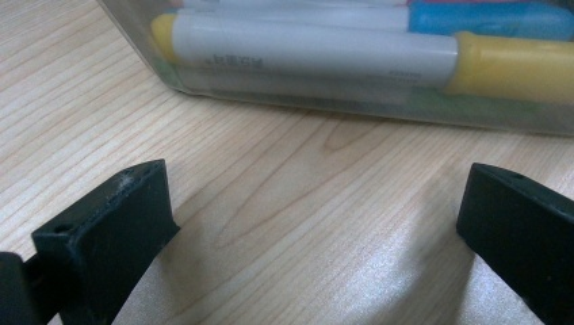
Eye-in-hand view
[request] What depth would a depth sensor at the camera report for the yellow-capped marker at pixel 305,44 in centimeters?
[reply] 8.5 centimeters.
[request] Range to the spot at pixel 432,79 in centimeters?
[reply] 8.6 centimeters.
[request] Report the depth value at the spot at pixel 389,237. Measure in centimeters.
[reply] 9.7 centimeters.
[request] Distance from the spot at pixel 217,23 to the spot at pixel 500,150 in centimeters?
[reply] 11.1 centimeters.
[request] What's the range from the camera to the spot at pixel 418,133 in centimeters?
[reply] 11.3 centimeters.
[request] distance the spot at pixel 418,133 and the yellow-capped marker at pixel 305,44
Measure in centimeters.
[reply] 5.9 centimeters.
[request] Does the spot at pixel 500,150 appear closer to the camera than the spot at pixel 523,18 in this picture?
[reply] No.
